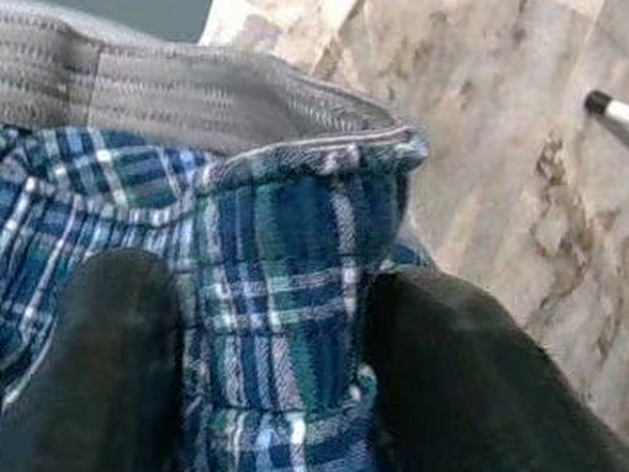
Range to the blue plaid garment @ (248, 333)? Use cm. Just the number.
7.8
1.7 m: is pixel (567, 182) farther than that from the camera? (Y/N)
N
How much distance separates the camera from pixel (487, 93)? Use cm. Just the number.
96.1
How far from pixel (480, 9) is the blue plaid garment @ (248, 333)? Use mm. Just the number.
997
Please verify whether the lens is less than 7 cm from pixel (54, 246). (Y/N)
N
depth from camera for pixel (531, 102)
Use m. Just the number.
0.978
